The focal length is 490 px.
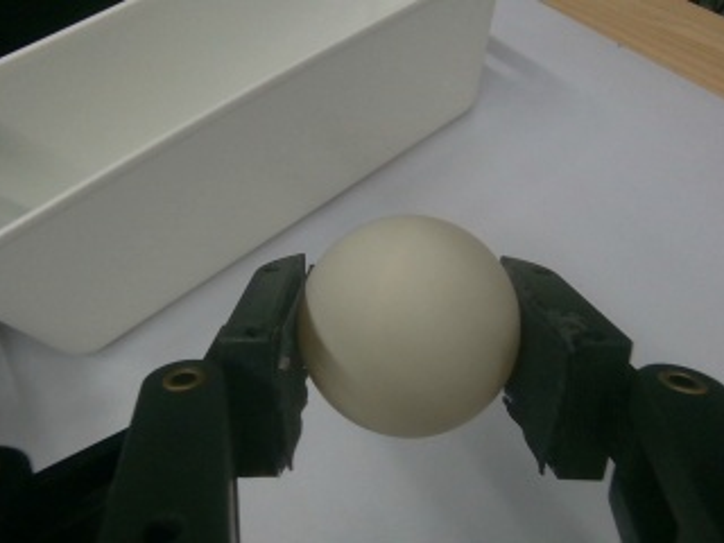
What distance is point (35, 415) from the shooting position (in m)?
0.225

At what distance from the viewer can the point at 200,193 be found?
20.0 cm

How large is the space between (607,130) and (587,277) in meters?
0.100

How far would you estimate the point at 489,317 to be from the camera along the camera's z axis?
80mm

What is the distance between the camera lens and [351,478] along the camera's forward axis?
200mm

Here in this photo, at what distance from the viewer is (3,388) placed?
233mm

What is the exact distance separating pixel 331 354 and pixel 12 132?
0.226m

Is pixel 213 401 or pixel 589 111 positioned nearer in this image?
pixel 213 401

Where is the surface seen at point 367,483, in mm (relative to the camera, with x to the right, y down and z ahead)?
(2, 85, 198)

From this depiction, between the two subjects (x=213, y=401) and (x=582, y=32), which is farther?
(x=582, y=32)

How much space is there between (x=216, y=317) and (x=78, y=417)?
76 mm

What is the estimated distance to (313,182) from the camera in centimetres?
24.2

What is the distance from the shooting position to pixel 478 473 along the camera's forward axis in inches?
7.73

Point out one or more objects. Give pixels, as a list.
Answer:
- cream-white ball (406, 329)

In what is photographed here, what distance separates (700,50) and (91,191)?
1.260 feet

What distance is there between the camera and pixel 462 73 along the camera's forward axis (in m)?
0.258

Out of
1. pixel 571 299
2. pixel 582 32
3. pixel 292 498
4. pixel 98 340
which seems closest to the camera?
pixel 571 299

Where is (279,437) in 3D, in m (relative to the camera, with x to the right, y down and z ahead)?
(-0.013, 0.026, 0.076)
